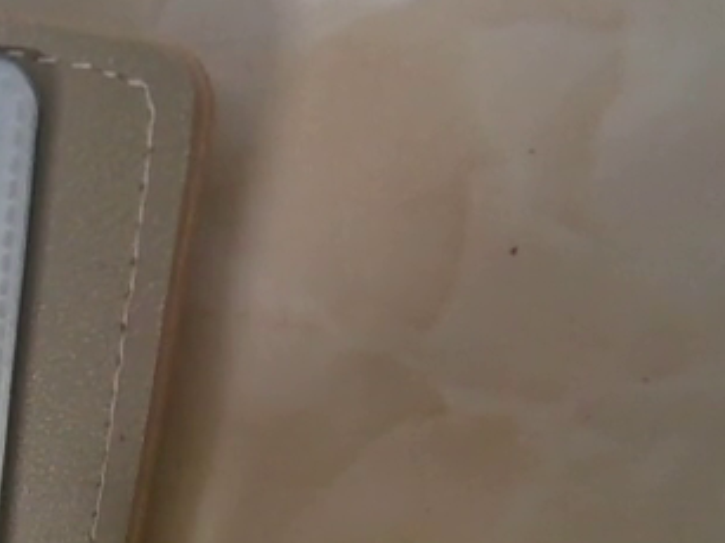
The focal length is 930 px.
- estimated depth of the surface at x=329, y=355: 8.2 centimeters.
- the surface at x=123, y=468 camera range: 8.5 centimeters.
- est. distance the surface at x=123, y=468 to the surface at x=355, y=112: 3.9 centimeters.
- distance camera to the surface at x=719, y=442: 8.0 centimeters.
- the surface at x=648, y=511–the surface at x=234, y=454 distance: 3.6 centimeters.
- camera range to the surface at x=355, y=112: 7.9 centimeters.
